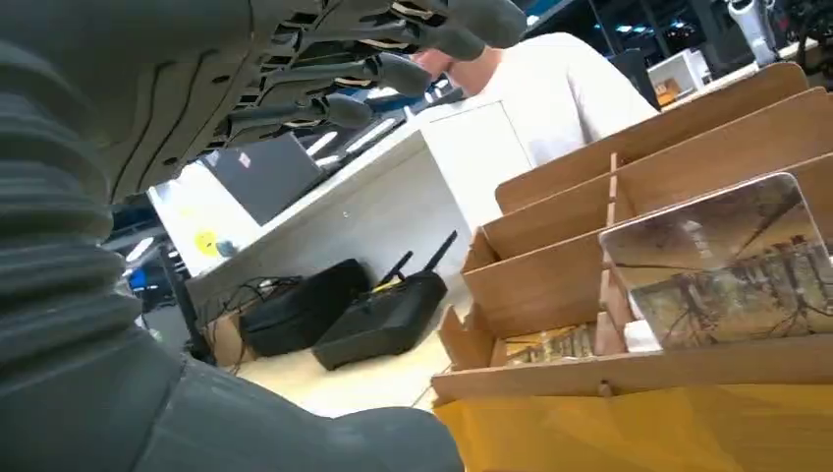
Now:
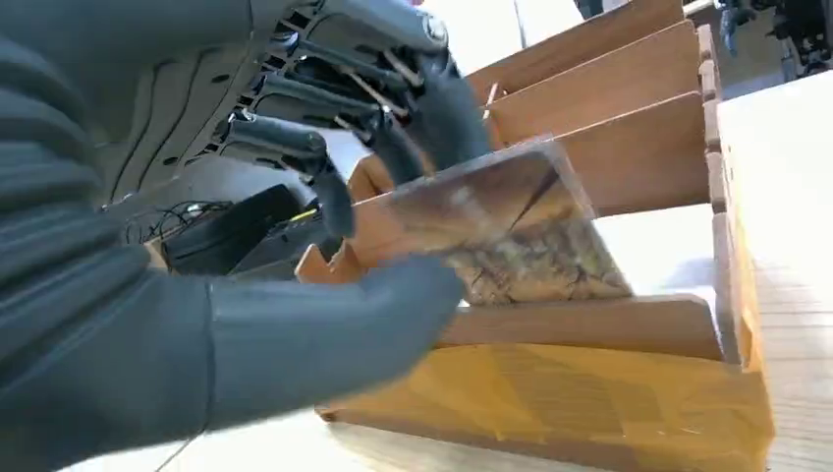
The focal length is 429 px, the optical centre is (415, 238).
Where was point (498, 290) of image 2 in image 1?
[701, 330]
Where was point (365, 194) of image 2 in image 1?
[485, 259]
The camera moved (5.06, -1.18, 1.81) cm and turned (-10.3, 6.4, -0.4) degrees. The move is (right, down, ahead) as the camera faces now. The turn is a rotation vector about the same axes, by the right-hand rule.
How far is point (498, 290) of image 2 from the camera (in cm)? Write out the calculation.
Same point in image 1: (701, 330)
Lens distortion: small
With the camera's turn undone = (701, 330) rotated by (10.3, -6.4, 0.4) degrees = (631, 250)
Shift in x = 631 − 498 = 133 px
Pixels from centre = 631 − 415 = 216 px
Depth = (focal length × move right − pixels from centre × move ahead) ÷ shift = (429 × 5.06 − 216 × 1.81) ÷ 133 = (2170.74 − 390.96) ÷ 133 = 1779.78 ÷ 133 = 13.4 cm
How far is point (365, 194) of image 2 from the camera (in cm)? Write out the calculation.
Same point in image 1: (485, 259)
Lens distortion: small
With the camera's turn undone = (485, 259) rotated by (10.3, -6.4, 0.4) degrees = (437, 182)
Shift in x = 437 − 365 = 72 px
Pixels from centre = 437 − 415 = 22 px
Depth = (focal length × move right − pixels from centre × move ahead) ÷ shift = (429 × 5.06 − 22 × 1.81) ÷ 72 = (2170.74 − 39.82) ÷ 72 = 2130.92 ÷ 72 = 29.6 cm
